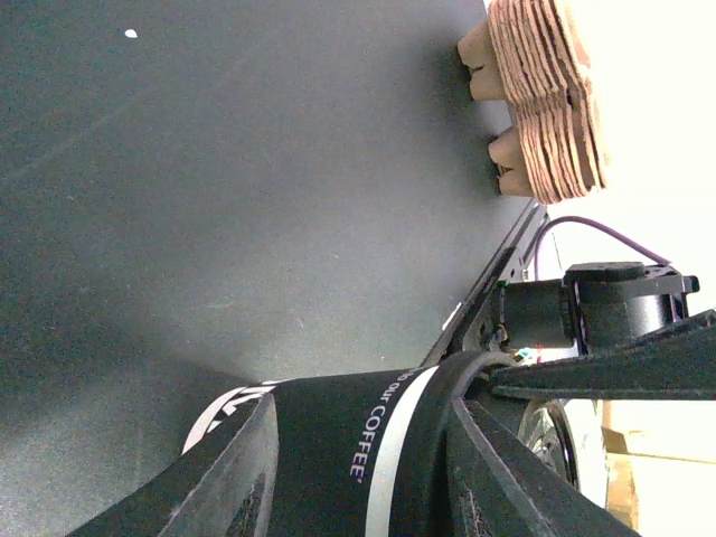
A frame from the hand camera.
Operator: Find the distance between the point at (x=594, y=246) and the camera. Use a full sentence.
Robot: The camera is separated from the point at (x=594, y=246) by 65.6 cm.
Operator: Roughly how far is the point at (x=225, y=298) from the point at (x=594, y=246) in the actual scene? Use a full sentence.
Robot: Taking depth into account, the point at (x=225, y=298) and the point at (x=594, y=246) are 62.6 cm apart.
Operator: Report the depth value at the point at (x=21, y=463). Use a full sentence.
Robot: The point at (x=21, y=463) has a depth from the camera of 12.3 cm.
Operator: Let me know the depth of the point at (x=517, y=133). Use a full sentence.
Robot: The z-distance from the camera to the point at (x=517, y=133) is 45.5 cm.
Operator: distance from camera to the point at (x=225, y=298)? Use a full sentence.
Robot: In camera coordinates, the point at (x=225, y=298) has a depth of 18.5 cm.
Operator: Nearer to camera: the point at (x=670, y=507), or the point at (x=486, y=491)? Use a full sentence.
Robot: Between the point at (x=486, y=491) and the point at (x=670, y=507), the nearer to the camera turns out to be the point at (x=486, y=491).
